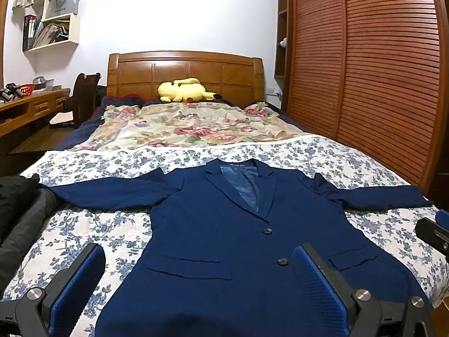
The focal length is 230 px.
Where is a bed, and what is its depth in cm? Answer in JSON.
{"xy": [85, 230], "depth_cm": 42.5}
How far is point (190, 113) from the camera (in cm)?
152.9
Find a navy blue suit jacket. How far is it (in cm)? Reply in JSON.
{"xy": [222, 249], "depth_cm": 37.6}
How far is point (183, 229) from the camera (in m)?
0.420
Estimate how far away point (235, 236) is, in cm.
41.8
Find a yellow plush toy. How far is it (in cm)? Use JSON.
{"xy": [185, 90], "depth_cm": 169.3}
